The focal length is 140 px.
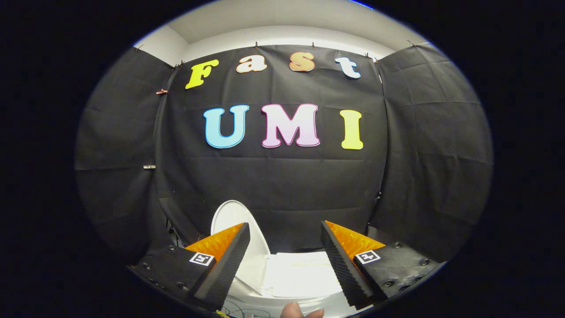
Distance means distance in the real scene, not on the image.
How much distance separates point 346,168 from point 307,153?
30.0 cm

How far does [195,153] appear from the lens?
2.865ft

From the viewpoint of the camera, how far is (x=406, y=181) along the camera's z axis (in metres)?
0.699

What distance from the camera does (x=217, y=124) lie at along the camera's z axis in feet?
2.844

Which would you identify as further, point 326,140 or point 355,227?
point 355,227

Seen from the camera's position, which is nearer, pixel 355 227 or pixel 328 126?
pixel 328 126

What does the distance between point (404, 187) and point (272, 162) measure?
0.957 m

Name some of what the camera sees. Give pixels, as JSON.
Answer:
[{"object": "white toilet lid", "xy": [234, 221]}]

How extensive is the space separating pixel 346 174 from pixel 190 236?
1505 millimetres

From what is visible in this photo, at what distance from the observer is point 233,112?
868 mm

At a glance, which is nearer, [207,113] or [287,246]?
[207,113]

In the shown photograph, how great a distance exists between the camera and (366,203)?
37.39 inches

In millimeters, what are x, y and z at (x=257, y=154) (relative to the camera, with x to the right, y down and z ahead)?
(-188, -51, 897)

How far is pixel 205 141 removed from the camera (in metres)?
0.872

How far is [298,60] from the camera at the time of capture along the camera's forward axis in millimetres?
853

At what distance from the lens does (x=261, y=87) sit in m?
0.865

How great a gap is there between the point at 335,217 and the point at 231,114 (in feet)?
3.731

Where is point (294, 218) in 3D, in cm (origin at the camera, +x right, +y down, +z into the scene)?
(5.8, 47.1, 95.7)
